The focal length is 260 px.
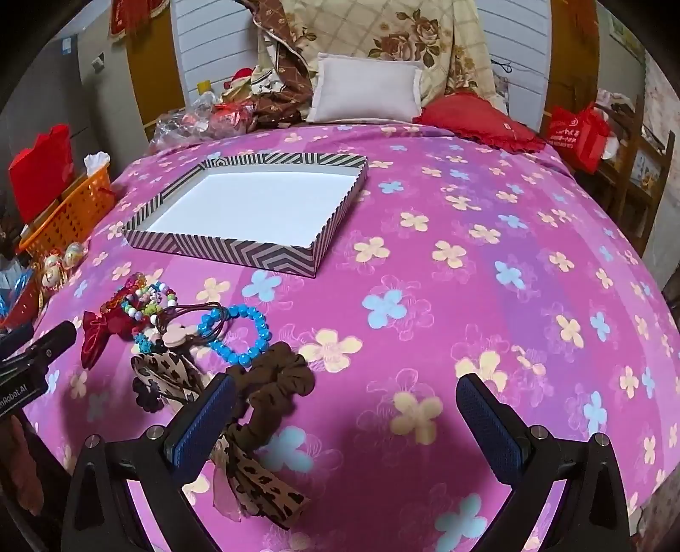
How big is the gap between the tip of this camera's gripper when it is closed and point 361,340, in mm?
73

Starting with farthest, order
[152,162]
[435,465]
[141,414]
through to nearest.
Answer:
[152,162]
[141,414]
[435,465]

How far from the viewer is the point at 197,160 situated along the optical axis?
0.540 m

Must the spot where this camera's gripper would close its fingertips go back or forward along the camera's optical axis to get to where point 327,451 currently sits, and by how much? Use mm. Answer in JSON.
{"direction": "forward", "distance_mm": 19}

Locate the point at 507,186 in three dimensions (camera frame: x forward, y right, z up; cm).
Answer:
(37.4, 30.1, 21.1)

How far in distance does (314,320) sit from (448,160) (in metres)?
0.440

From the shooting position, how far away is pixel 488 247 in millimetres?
264

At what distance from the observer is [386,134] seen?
1.629 ft

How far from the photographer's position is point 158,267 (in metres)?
0.272

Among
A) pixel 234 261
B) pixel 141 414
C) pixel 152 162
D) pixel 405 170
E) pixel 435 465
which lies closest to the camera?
pixel 435 465

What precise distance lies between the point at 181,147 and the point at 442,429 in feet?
3.308

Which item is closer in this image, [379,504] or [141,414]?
[379,504]

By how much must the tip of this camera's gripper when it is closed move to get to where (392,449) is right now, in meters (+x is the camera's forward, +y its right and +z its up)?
(0.018, 0.031, -0.058)

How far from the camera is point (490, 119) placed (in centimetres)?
53.2

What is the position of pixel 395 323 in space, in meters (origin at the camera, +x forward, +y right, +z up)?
(0.208, 0.042, -0.018)

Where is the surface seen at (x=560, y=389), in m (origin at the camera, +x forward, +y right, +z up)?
(0.154, 0.183, -0.074)

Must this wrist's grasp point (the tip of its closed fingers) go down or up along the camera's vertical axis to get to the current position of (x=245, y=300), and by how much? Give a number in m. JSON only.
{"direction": "up", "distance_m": 0.037}

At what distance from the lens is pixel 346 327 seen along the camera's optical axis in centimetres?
20.9

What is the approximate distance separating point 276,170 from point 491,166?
0.428 metres

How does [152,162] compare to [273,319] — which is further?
[152,162]

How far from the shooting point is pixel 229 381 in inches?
3.72

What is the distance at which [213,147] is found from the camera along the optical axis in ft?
1.975

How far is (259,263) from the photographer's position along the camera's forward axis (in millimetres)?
248

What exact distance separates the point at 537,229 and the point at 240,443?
424mm

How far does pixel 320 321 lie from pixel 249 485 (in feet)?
0.447

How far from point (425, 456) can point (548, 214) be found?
0.422m
